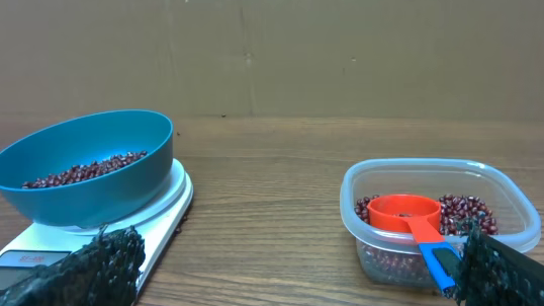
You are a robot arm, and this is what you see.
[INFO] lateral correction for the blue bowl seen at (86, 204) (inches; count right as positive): -8
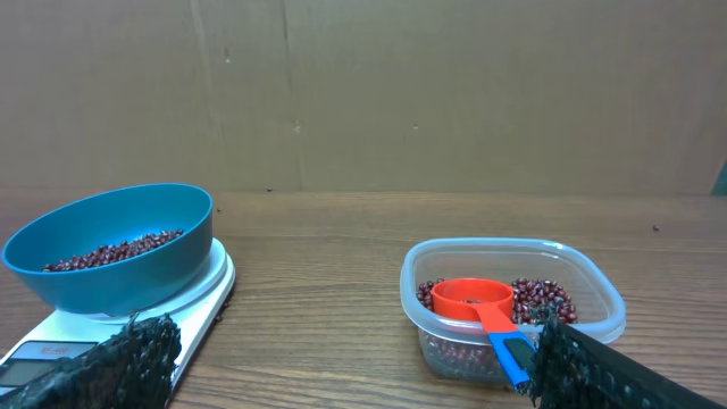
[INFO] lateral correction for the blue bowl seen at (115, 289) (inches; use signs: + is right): -8
